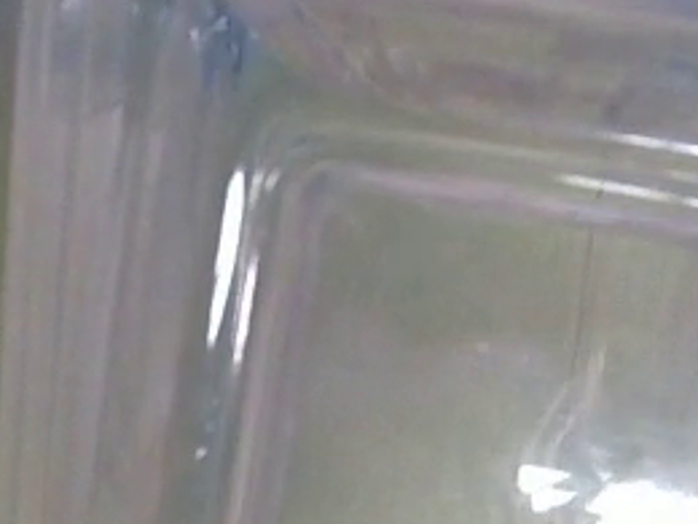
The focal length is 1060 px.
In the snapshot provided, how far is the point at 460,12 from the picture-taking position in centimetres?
6.9

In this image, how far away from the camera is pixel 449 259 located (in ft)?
0.23

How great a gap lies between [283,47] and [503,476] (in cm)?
3.1

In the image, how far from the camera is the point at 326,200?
0.07 metres

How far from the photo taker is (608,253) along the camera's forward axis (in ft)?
0.23

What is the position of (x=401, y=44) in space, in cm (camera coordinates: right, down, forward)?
(0.3, -1.4, 6.9)

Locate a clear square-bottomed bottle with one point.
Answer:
(581, 468)

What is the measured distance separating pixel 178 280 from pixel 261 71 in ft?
0.05

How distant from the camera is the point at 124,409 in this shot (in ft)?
0.22

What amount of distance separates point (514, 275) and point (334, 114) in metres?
0.02

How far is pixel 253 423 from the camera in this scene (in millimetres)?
68

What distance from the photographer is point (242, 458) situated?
2.66 inches

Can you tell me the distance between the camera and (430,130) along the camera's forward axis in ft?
0.23

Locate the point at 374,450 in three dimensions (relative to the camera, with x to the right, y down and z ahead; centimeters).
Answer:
(0.2, 1.2, 6.8)

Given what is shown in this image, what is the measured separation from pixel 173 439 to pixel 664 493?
32 millimetres
